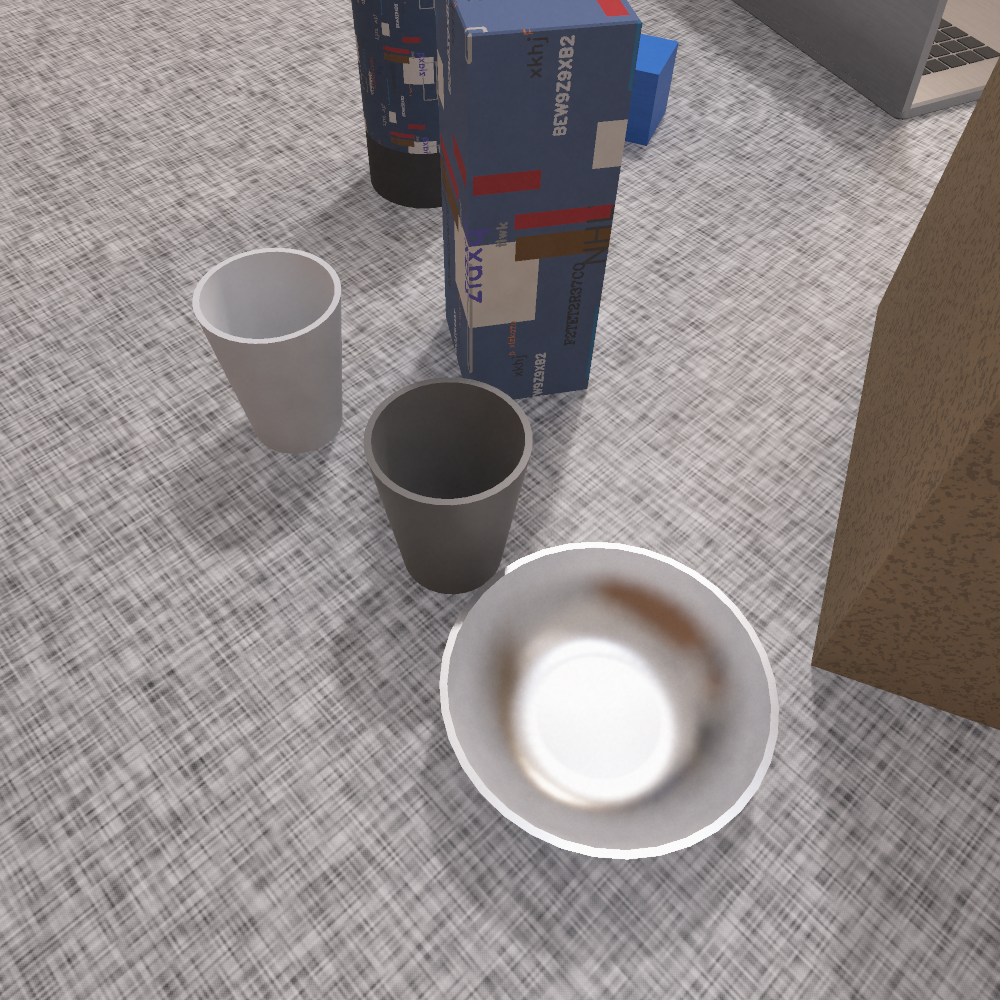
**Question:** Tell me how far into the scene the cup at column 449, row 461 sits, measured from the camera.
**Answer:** Roughly 39.5 cm from the viewpoint.

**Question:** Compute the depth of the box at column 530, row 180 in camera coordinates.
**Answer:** It's roughly 36.3 cm from the lens.

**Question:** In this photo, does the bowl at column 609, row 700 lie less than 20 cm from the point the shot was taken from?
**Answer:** no

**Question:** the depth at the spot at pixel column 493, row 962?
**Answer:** Its depth is about 30.5 cm.

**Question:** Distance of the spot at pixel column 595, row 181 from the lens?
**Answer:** Close to 37.1 cm.

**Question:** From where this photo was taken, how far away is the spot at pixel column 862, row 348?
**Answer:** Approximately 50.3 cm.

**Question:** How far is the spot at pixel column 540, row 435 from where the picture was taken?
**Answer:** Somewhere near 45.6 cm.

